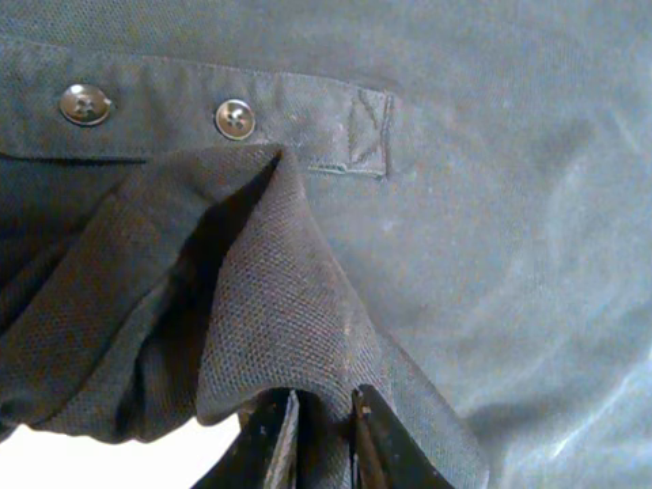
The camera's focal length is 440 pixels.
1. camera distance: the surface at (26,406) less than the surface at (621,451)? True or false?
true
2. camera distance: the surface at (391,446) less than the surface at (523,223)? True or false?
true
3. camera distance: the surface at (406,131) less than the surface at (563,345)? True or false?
true
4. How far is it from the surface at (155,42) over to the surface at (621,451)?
30.6 cm
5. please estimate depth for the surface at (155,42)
12.3 cm
